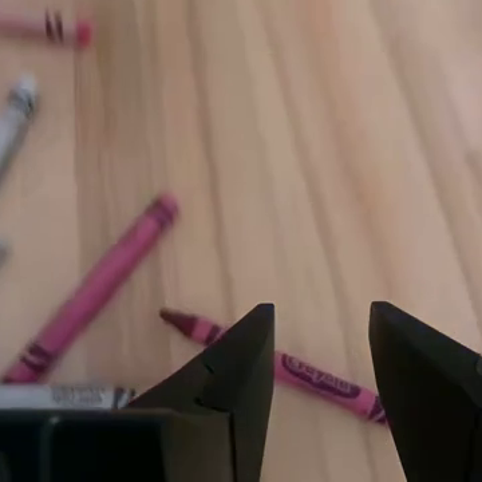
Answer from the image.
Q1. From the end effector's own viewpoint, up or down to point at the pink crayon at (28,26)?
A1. up

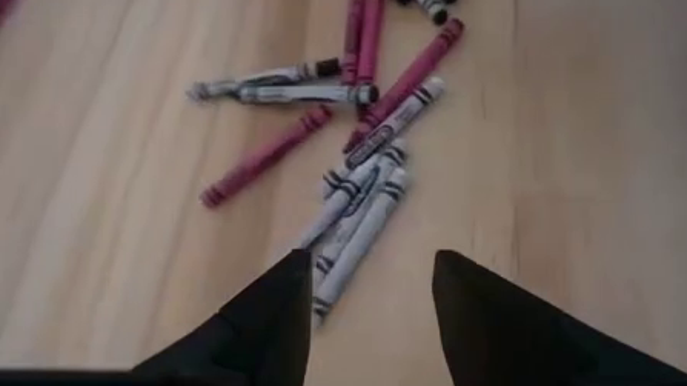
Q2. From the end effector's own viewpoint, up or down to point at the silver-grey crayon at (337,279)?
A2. down

